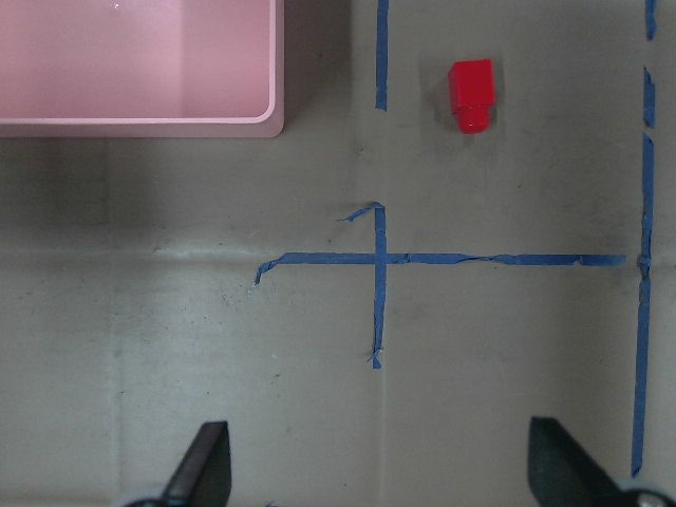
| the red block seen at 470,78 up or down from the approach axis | up |
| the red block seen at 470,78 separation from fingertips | 33.5 cm |
